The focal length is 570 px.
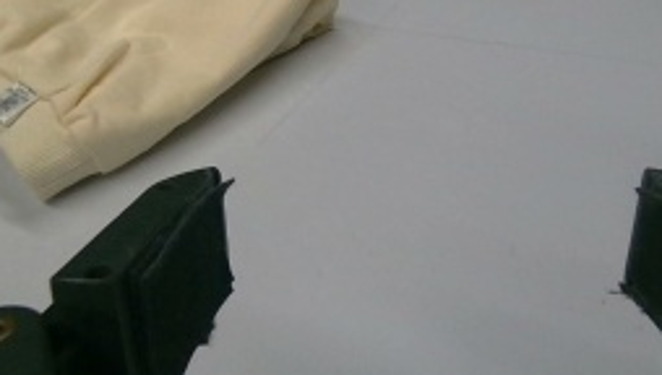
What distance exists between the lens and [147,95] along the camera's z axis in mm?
289

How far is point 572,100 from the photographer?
279mm

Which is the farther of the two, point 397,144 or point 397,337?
point 397,144

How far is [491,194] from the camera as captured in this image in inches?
9.33

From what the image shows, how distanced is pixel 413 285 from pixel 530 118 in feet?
0.387

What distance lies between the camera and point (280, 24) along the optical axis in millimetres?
323

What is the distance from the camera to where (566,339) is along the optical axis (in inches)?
7.09

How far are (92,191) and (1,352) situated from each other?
22.9cm

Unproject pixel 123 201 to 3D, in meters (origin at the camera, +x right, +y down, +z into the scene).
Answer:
(-0.093, 0.006, 0.267)

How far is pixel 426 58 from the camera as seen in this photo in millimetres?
330

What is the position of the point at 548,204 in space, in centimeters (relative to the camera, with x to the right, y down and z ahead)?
(9.0, 0.7, 22.7)

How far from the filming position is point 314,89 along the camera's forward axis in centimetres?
31.9

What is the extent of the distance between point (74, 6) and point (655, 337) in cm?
33.6

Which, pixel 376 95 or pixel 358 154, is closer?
pixel 358 154

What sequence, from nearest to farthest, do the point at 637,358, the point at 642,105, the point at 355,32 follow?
the point at 637,358, the point at 642,105, the point at 355,32

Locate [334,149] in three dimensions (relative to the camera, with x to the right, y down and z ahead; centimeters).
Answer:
(0.2, -1.8, 27.5)

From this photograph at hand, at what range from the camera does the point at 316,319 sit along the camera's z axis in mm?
203

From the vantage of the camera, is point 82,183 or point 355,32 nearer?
point 82,183

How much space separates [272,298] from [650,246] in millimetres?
147

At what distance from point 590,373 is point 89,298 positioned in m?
0.156

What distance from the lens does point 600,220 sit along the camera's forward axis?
0.216 m

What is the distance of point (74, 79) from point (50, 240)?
83 millimetres

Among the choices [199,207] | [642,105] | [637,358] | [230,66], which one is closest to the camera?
[199,207]
